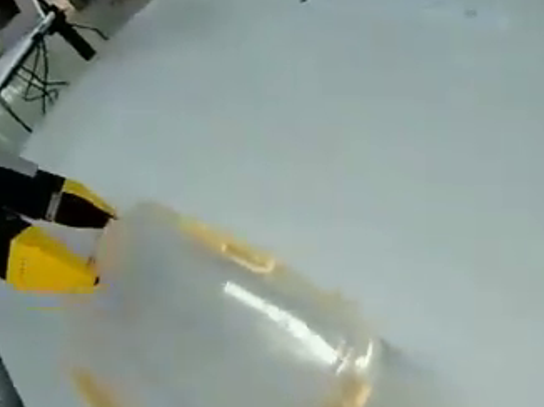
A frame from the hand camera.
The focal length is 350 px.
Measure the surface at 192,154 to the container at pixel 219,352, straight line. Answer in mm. 186 mm
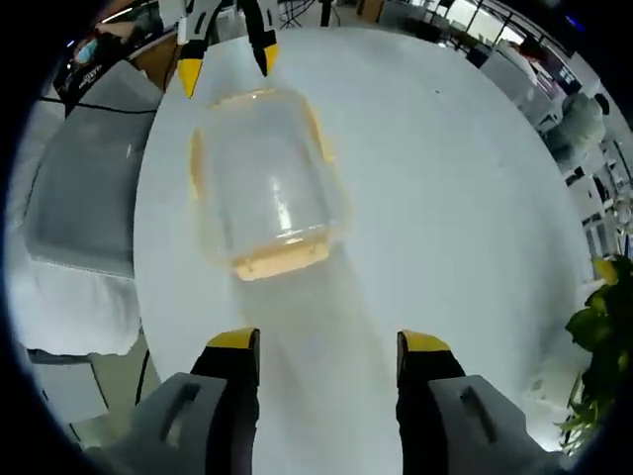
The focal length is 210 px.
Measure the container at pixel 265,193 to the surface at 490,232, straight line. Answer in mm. 298 mm
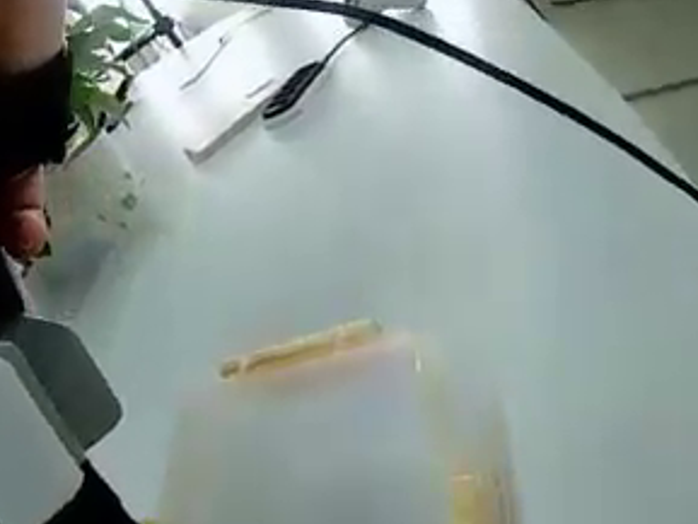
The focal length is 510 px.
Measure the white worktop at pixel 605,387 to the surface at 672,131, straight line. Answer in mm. 1693 mm
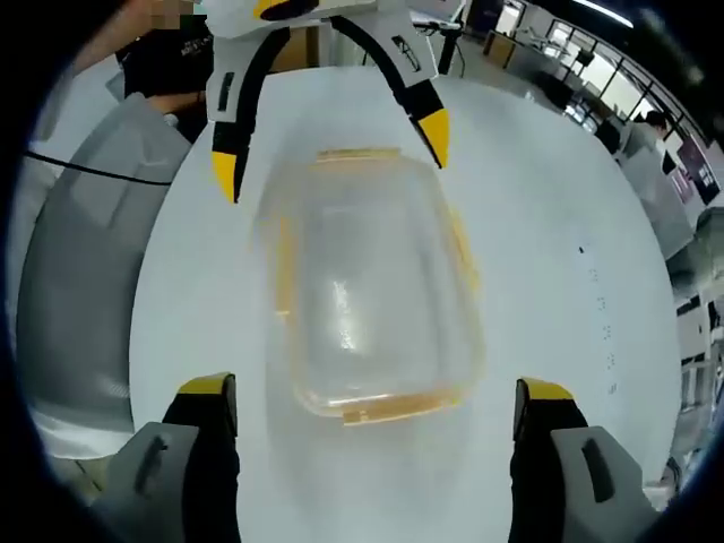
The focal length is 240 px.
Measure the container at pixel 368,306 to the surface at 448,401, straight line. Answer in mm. 106 mm
